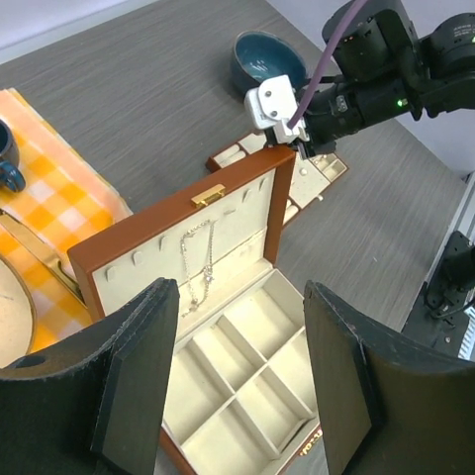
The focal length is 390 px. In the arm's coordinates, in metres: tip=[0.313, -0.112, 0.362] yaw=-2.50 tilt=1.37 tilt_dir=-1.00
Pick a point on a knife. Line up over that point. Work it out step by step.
Knife: pixel (24, 235)
Spot straight below the gripper: (138, 388)
Gap right in the picture ≈ -0.153 m
Gap up in the picture ≈ 0.163 m
Picture right, in the arm's axes = (cos(yaw), sin(yaw)) = (cos(-2.50), sin(-2.50)) = (-0.801, -0.598)
Picture up, in the arm's axes = (-sin(yaw), cos(yaw)) = (0.598, -0.801)
Move = gap right × picture right + gap up × picture up = -0.153 × (-0.801, -0.598) + 0.163 × (0.598, -0.801) = (0.220, -0.039) m
New position = tip + move = (0.313, -0.112) + (0.220, -0.039) = (0.533, -0.151) m
Length of the move = √(0.220² + (-0.039)²) = 0.223 m
Lined up to begin with (within 0.02 m)? 0.223 ≥ 0.02, so no
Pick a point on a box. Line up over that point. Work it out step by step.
Box: pixel (241, 410)
Spot straight below the gripper: (138, 388)
Gap right in the picture ≈ 0.121 m
Gap up in the picture ≈ -0.020 m
Picture right, in the arm's axes = (cos(yaw), sin(yaw)) = (cos(-2.50), sin(-2.50)) = (-0.801, -0.598)
Picture up, in the arm's axes = (-sin(yaw), cos(yaw)) = (0.598, -0.801)
Move = gap right × picture right + gap up × picture up = 0.121 × (-0.801, -0.598) + (-0.020) × (0.598, -0.801) = (-0.109, -0.056) m
New position = tip + move = (0.313, -0.112) + (-0.109, -0.056) = (0.204, -0.168) m
Length of the move = √((-0.109)² + (-0.056)²) = 0.123 m
Lined up to begin with (within 0.02 m)? 0.123 ≥ 0.02, so no
